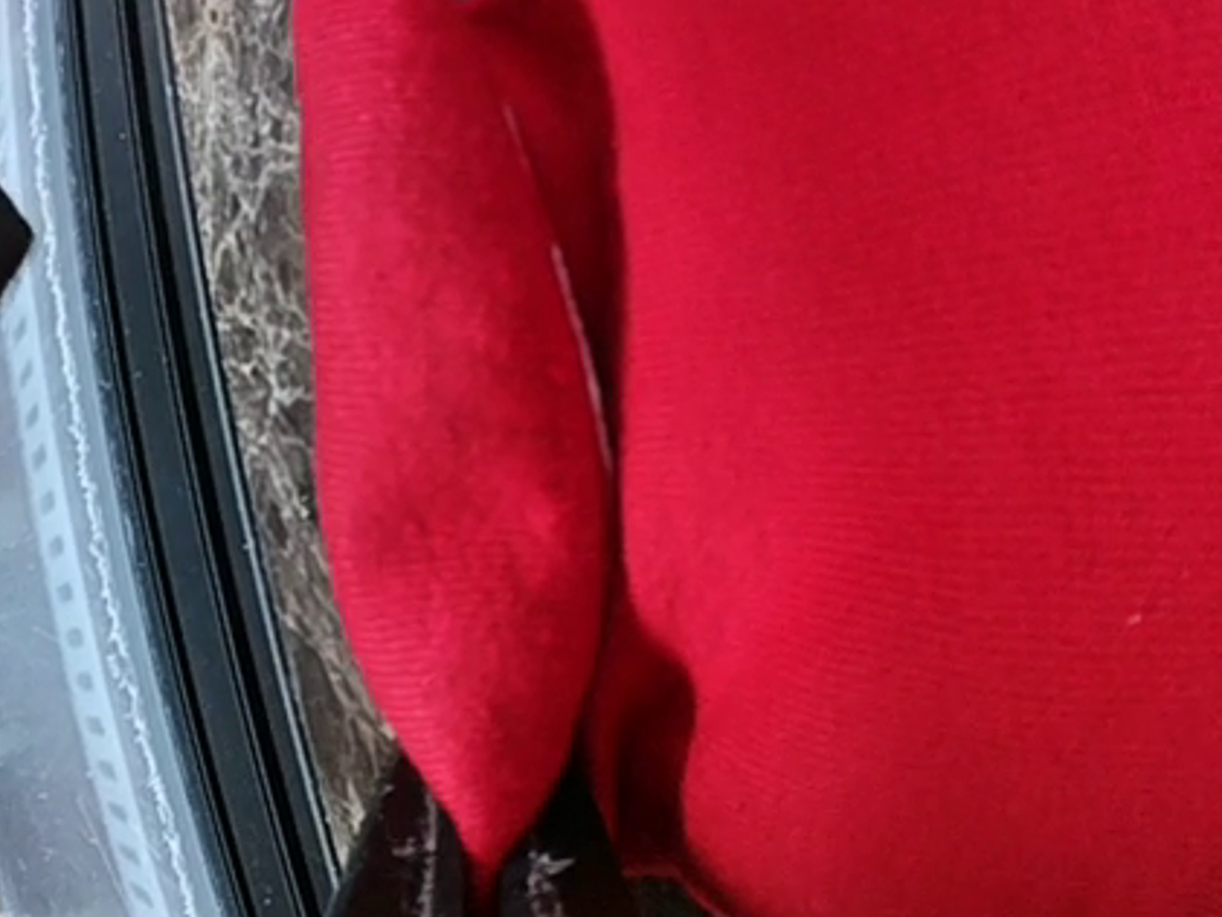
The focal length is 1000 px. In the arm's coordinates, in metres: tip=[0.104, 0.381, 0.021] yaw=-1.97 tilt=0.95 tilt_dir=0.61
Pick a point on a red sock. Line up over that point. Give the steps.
Red sock: at (968, 317)
Going straight down, the gripper lands at: (535, 765)
Gap right in the image: about 0.035 m
Gap up in the image: about 0.041 m
Image right, in the arm's axes = (cos(yaw), sin(yaw)) = (cos(-1.97), sin(-1.97)) = (-0.389, -0.921)
Image up, in the arm's axes = (-sin(yaw), cos(yaw)) = (0.921, -0.389)
Move = gap right * image right + gap up * image up = 0.035 * (-0.389, -0.921) + 0.041 * (0.921, -0.389) = (0.024, -0.048) m
New position = tip + move = (0.104, 0.381) + (0.024, -0.048) = (0.128, 0.333) m
Length of the move = sqrt(0.024^2 + (-0.048)^2) = 0.054 m
Already lined up (within 0.02 m)? 0.054 >= 0.02, so no
